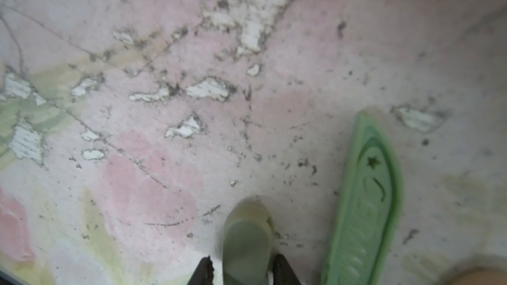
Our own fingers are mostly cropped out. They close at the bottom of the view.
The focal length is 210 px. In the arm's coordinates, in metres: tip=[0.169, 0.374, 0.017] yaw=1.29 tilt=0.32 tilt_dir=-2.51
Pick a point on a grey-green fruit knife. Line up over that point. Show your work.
Grey-green fruit knife: at (246, 241)
Spot straight below the gripper: (241, 269)
Offset right in the picture ≈ 0.004 m
Offset up in the picture ≈ 0.019 m
Picture right, in the arm's axes = (cos(yaw), sin(yaw)) = (cos(1.29), sin(1.29)) = (0.277, 0.961)
Picture up, in the arm's axes = (-sin(yaw), cos(yaw)) = (-0.961, 0.277)
Move = offset right · picture right + offset up · picture up = 0.004 · (0.277, 0.961) + 0.019 · (-0.961, 0.277) = (-0.017, 0.009) m
Target = tip + move = (0.169, 0.374) + (-0.017, 0.009) = (0.152, 0.383) m
Length of the move = √((-0.017)² + 0.009²) = 0.019 m
Lined up already (within 0.02 m)? 0.019 < 0.02, so yes
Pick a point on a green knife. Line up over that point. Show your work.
Green knife: at (362, 220)
Spot straight below the gripper: (241, 269)
Offset right in the picture ≈ 0.046 m
Offset up in the picture ≈ 0.033 m
Picture right, in the arm's axes = (cos(yaw), sin(yaw)) = (cos(1.29), sin(1.29)) = (0.277, 0.961)
Picture up, in the arm's axes = (-sin(yaw), cos(yaw)) = (-0.961, 0.277)
Move = offset right · picture right + offset up · picture up = 0.046 · (0.277, 0.961) + 0.033 · (-0.961, 0.277) = (-0.019, 0.053) m
Target = tip + move = (0.169, 0.374) + (-0.019, 0.053) = (0.150, 0.427) m
Length of the move = √((-0.019)² + 0.053²) = 0.056 m
Lined up already (within 0.02 m)? 0.056 ≥ 0.02, so no
